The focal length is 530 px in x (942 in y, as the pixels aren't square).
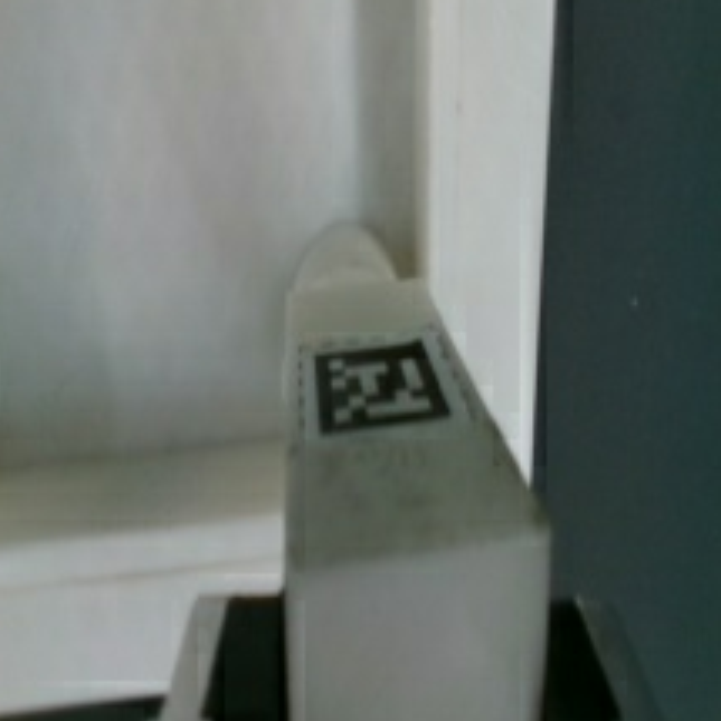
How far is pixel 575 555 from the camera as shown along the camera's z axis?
178 millimetres

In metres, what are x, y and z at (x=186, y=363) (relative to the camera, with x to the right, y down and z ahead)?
(-0.051, 0.001, 0.156)

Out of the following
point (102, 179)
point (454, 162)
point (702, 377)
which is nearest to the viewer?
point (454, 162)

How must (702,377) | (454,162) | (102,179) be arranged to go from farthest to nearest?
(702,377)
(102,179)
(454,162)

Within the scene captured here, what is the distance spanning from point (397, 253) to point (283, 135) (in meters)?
0.04

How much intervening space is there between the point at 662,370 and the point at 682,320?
1.0 centimetres

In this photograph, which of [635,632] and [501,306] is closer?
[501,306]

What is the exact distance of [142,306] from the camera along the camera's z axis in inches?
5.99

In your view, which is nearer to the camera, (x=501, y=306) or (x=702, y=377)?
(x=501, y=306)

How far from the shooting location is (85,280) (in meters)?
0.15

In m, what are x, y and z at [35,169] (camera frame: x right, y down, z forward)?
(-0.087, -0.029, 0.143)

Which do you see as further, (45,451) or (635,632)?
(635,632)

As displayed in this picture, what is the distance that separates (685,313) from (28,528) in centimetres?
19.3

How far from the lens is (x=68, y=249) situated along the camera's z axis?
0.15m

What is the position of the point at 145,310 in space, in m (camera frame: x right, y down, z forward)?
(-0.061, -0.008, 0.152)

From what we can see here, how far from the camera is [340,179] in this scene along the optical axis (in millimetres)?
148

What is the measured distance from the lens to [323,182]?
0.15 m

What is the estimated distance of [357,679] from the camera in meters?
0.06

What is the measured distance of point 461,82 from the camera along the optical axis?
0.12 metres

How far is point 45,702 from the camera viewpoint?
0.465ft

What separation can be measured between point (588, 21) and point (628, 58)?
0.045 feet

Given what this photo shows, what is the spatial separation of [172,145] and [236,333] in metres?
0.03

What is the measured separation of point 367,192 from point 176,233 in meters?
0.05
